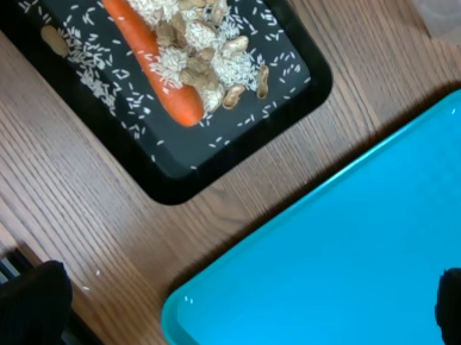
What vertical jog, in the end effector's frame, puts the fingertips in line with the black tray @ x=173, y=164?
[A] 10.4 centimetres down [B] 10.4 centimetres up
A
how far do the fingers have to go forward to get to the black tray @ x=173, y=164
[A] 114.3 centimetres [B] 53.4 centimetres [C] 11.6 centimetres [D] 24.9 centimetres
D
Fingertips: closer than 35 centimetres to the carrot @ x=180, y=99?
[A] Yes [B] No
A
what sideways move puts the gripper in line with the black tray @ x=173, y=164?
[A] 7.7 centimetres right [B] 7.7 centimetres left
B
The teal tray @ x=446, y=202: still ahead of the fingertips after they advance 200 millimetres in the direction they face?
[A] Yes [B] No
A
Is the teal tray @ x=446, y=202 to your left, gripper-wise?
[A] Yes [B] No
B
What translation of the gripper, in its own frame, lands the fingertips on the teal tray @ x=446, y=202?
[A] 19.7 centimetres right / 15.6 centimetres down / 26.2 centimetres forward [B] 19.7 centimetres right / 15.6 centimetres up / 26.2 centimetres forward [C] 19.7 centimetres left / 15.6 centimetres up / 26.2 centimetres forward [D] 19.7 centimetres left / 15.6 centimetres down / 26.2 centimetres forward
A
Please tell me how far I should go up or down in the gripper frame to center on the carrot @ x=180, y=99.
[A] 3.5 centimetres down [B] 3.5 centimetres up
A
